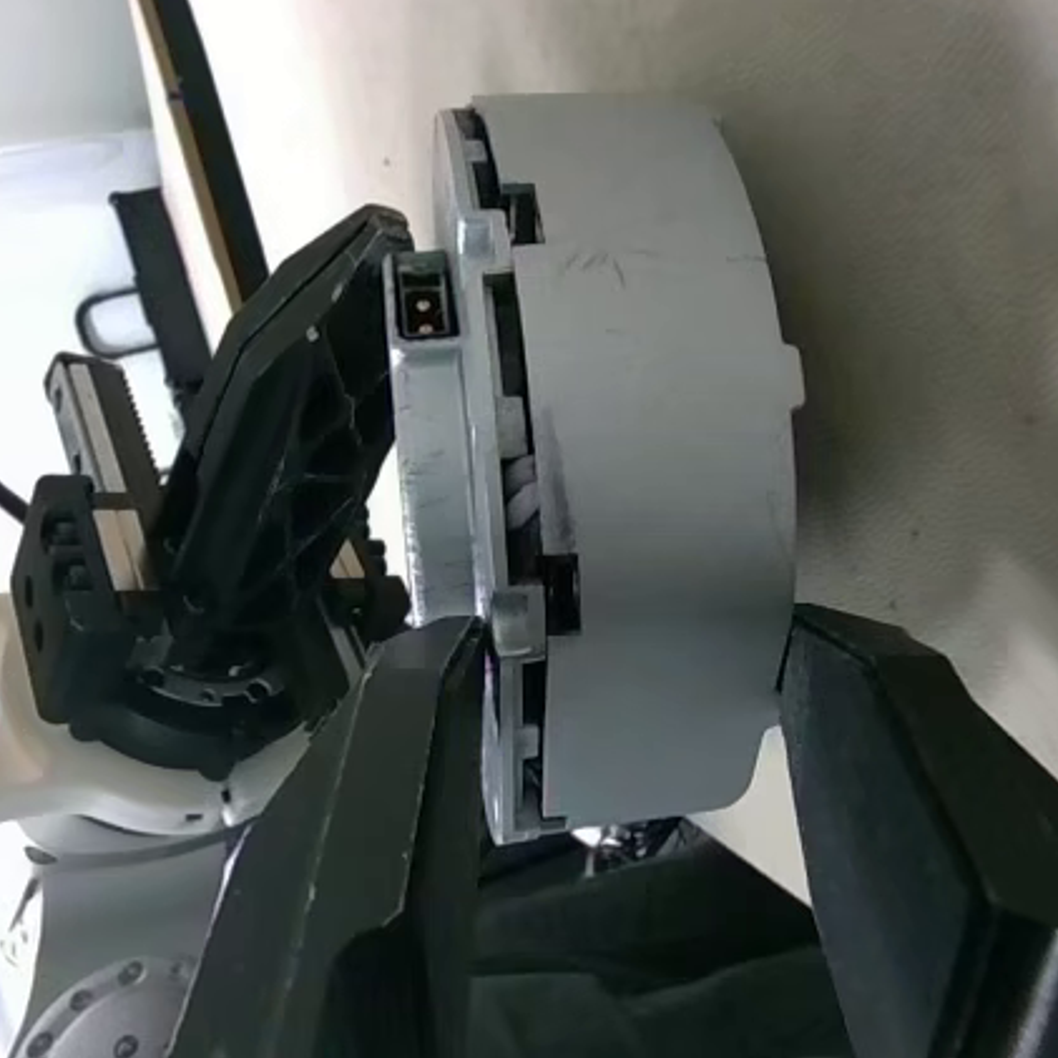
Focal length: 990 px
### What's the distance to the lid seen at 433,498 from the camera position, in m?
0.102

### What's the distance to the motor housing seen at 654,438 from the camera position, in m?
0.089

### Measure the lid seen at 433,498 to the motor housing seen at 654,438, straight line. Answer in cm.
2.5

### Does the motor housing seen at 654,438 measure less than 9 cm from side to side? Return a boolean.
True

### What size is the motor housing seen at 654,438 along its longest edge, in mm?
78

